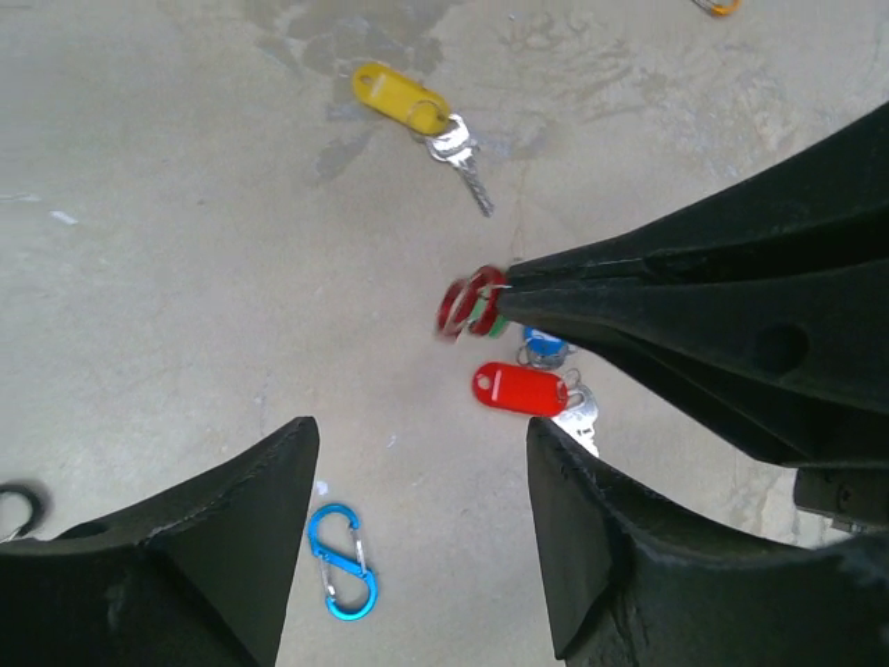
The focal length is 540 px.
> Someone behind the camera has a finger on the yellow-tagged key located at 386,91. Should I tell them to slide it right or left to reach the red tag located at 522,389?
right
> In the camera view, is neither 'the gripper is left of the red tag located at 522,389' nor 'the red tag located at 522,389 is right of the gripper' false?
yes
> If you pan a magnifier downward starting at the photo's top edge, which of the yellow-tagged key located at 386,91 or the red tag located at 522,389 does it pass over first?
the yellow-tagged key
